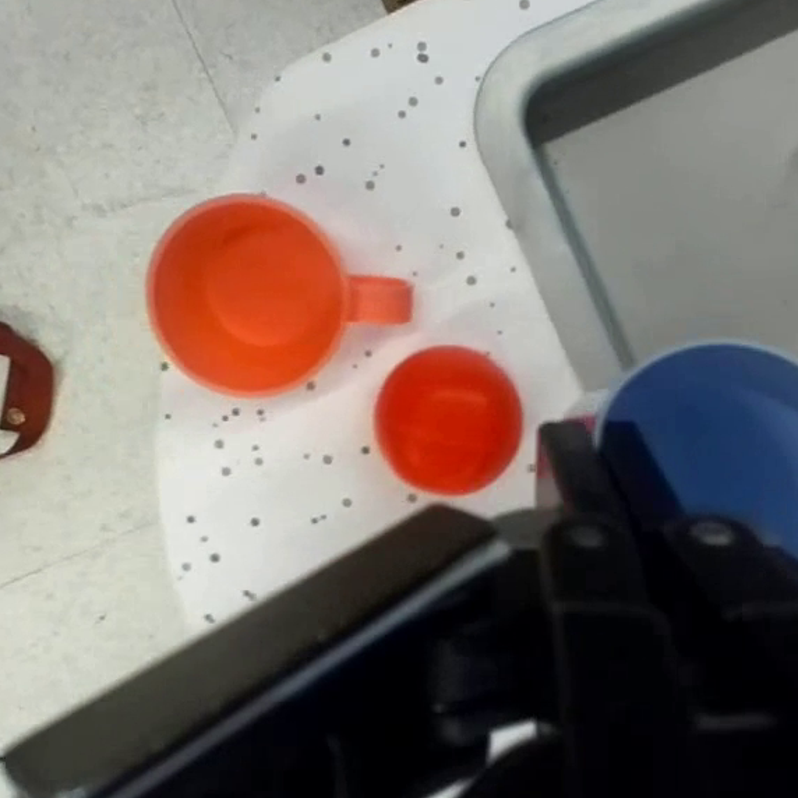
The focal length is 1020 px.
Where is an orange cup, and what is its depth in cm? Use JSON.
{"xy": [253, 292], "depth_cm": 33.0}
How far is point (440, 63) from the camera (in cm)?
31.6
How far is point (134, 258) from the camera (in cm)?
87.5
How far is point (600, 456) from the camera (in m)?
0.153
